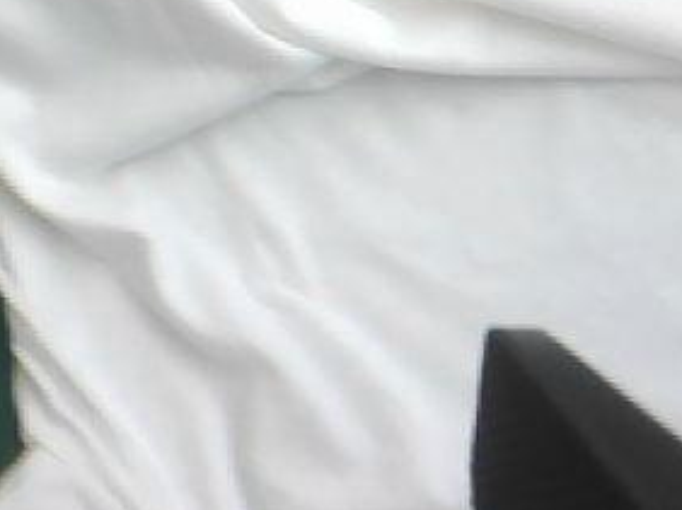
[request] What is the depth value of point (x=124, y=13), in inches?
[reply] Somewhere near 15.7 in.
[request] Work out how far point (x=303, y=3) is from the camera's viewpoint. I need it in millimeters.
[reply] Around 405 mm.
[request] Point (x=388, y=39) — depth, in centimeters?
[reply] Somewhere near 41.3 cm.
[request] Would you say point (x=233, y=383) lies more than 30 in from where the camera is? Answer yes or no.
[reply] No
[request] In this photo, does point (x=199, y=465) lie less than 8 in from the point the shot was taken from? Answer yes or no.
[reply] No
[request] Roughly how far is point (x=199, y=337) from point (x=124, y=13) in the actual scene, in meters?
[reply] About 0.113 m.
